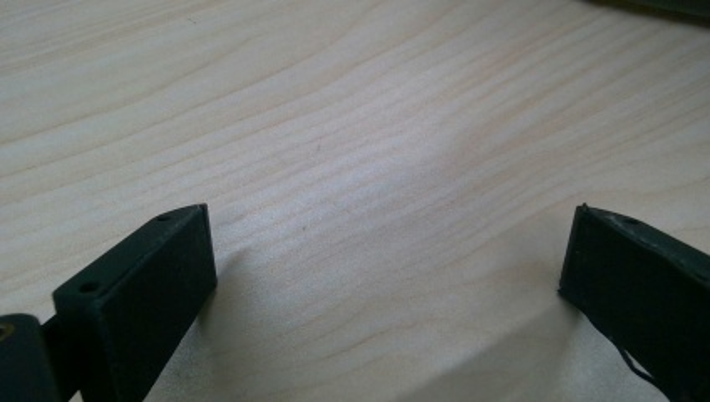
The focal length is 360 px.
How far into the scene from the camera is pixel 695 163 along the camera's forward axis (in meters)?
0.113

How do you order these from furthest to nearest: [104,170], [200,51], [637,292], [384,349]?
[200,51] → [104,170] → [384,349] → [637,292]

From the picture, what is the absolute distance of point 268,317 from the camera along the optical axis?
0.096 m

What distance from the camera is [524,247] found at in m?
0.102

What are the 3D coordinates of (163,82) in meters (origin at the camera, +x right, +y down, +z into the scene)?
(-0.070, -0.043, 0.132)

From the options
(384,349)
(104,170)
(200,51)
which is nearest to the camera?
(384,349)

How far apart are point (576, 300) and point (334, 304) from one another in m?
0.061

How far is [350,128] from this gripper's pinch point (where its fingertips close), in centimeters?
3.4

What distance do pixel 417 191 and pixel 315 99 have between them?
4.9 cm

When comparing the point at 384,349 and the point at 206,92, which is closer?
the point at 384,349

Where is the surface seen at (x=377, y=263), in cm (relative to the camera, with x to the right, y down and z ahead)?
(0.7, 1.8, 10.2)

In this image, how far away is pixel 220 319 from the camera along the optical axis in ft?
0.314

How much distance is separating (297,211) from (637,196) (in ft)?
0.336

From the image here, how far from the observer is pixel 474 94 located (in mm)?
126

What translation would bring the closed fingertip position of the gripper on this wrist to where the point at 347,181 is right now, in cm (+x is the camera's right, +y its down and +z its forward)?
(-1.3, -1.2, 0.1)

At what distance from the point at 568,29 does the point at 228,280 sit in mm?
153

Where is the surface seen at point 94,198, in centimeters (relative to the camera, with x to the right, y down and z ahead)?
(-8.1, 0.0, 11.3)

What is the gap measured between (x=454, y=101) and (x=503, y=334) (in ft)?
0.249

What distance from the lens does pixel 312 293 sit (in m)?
0.099

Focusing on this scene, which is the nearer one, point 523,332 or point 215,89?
point 523,332

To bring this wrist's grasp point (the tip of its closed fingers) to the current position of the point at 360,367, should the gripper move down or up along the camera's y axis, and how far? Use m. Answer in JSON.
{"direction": "down", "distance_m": 0.035}

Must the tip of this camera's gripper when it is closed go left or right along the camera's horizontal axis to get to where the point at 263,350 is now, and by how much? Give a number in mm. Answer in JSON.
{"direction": "left", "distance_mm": 34}

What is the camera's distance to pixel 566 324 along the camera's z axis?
0.305 ft

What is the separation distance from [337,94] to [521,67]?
68mm

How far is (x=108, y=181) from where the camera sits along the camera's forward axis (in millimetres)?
115

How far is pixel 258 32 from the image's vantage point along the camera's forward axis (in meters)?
0.142

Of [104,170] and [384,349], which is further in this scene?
[104,170]
